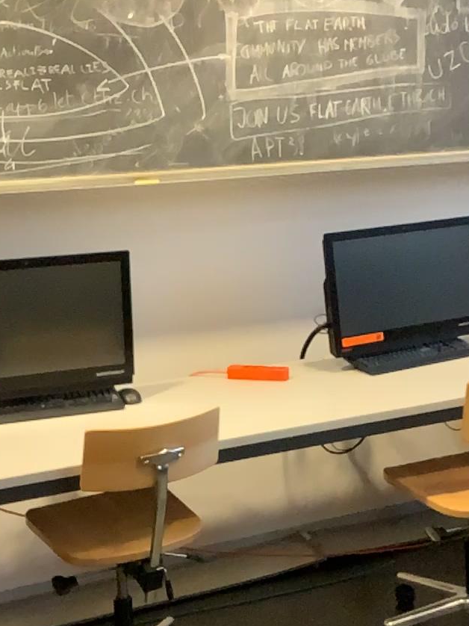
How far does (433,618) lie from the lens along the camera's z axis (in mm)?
3520

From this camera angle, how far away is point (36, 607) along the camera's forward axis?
365 cm

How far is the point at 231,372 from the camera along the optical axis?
357 centimetres

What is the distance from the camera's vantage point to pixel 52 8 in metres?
3.36

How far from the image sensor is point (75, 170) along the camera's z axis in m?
3.45

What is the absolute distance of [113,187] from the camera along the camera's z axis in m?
3.72

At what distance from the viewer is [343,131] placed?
12.5 feet

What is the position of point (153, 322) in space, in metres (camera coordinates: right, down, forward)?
(-0.27, 0.03, 3.93)

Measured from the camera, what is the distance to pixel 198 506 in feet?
13.8

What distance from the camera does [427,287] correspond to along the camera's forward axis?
3820mm
